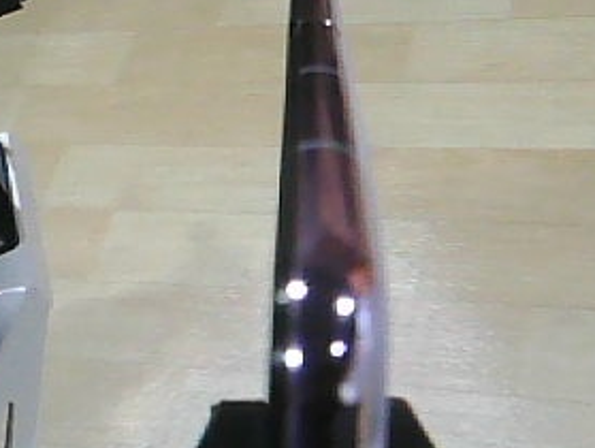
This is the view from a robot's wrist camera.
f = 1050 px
the phone seen at (318, 165) depth from viewpoint	0.12 m.
depth reading for the spot at (564, 269)	1.34 m.
the spot at (425, 20) depth (from camera)	1.66 m.
depth at the spot at (536, 344)	1.30 m.
